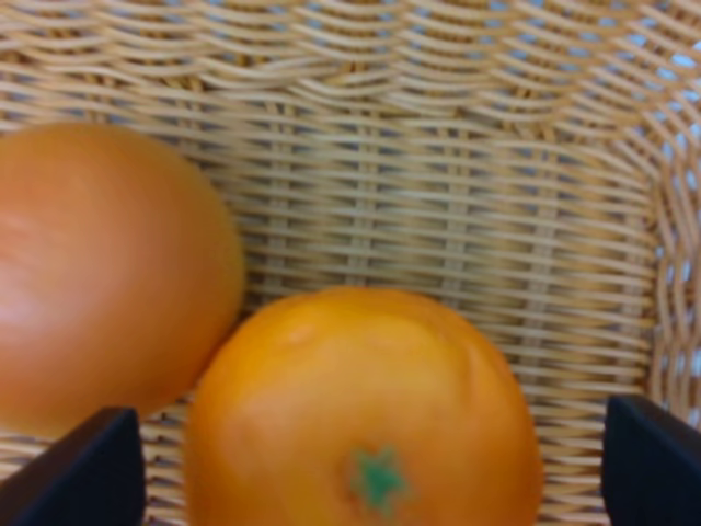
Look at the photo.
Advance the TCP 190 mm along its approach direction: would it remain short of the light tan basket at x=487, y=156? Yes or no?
no

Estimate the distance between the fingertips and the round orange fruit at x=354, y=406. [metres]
0.01 m

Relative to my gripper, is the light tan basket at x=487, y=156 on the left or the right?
right

